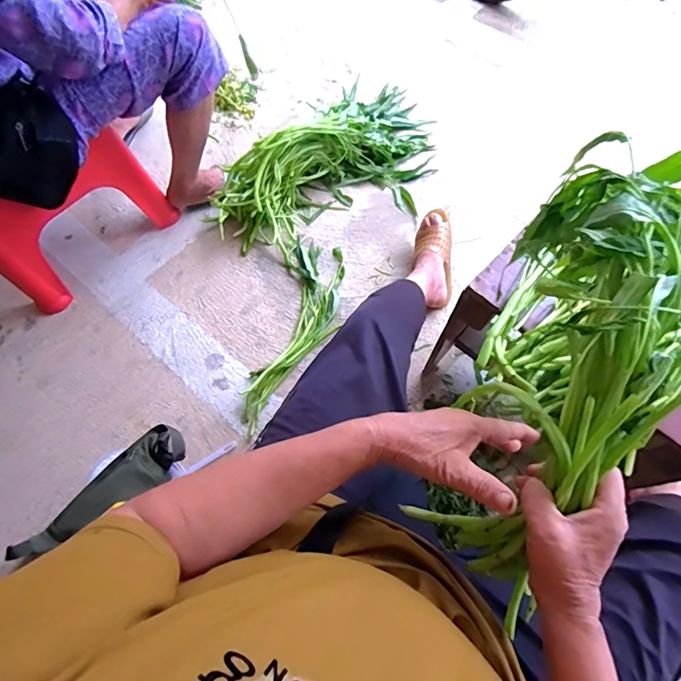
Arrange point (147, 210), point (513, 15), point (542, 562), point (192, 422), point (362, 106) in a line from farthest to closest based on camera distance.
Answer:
point (513, 15) > point (362, 106) > point (147, 210) > point (192, 422) > point (542, 562)

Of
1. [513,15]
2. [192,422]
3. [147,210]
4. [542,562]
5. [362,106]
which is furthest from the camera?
[513,15]

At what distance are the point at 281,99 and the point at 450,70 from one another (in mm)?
533

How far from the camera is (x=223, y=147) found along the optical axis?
1.215 m

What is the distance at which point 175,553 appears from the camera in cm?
31.7

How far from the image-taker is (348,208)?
3.643 ft

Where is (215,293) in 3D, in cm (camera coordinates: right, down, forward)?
(-29.7, -11.2, 102.0)

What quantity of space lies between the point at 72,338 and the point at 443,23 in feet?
4.828

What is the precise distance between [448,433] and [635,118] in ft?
4.474

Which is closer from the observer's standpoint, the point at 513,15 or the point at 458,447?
the point at 458,447

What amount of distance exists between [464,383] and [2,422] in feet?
3.235

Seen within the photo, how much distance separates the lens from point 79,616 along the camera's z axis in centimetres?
22.2

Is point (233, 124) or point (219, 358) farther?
point (233, 124)

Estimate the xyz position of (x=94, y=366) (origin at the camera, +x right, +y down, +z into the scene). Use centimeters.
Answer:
(-54.8, 5.7, 95.5)

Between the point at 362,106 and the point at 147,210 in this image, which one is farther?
the point at 362,106

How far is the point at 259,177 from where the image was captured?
3.230ft

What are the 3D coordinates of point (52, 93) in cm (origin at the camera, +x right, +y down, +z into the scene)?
(-48.8, -41.9, 72.5)

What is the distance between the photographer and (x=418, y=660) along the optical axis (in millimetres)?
271

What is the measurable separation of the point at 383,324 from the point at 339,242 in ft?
1.658

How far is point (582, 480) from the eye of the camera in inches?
13.01

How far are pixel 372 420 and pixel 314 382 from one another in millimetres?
224

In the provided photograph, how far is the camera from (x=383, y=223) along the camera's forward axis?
3.596 feet

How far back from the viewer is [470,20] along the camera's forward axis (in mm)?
1414
